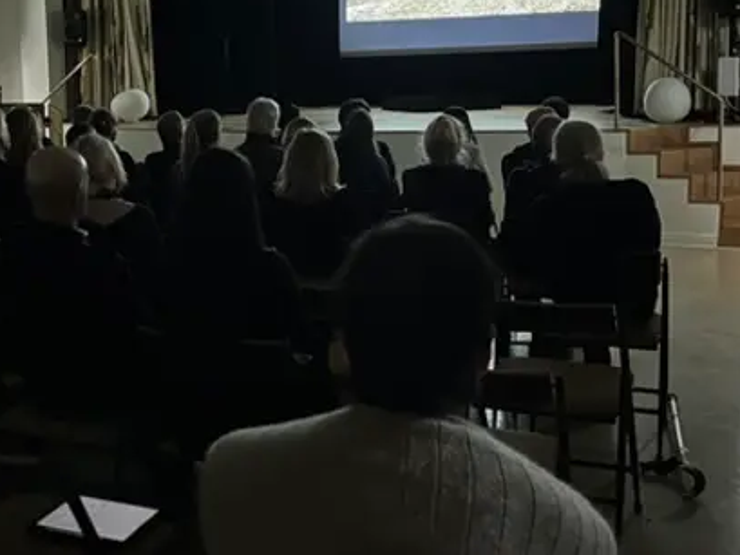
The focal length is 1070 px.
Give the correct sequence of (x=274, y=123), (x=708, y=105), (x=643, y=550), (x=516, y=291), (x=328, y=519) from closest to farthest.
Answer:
(x=328, y=519)
(x=643, y=550)
(x=516, y=291)
(x=274, y=123)
(x=708, y=105)

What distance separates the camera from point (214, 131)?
5518 millimetres

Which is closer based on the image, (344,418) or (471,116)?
(344,418)

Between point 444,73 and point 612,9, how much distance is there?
75.2 inches

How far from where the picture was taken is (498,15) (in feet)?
36.8

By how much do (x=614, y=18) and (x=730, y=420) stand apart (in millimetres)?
6699

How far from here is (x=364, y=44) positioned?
12.0 meters

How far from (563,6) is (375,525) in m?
10.3

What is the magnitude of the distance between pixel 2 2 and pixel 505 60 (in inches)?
243

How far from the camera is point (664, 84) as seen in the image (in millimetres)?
10016

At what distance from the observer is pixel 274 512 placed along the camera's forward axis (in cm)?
132

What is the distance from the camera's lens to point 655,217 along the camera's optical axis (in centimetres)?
436

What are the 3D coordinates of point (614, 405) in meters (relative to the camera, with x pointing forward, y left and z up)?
(3.46, -0.75, -0.39)

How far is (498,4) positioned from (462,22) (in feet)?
1.45

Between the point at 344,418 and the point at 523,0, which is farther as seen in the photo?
the point at 523,0

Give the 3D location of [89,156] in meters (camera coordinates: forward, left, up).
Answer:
(4.53, 1.22, 0.53)

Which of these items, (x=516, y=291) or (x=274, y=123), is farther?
(x=274, y=123)

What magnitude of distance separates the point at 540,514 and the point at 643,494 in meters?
2.82

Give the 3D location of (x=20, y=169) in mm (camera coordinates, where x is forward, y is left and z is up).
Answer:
(5108, 1723, 533)

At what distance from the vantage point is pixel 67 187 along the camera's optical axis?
10.2ft

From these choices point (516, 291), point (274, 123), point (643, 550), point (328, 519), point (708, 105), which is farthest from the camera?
point (708, 105)

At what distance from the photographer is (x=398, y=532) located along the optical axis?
1253 millimetres

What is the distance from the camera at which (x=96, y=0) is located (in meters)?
12.8
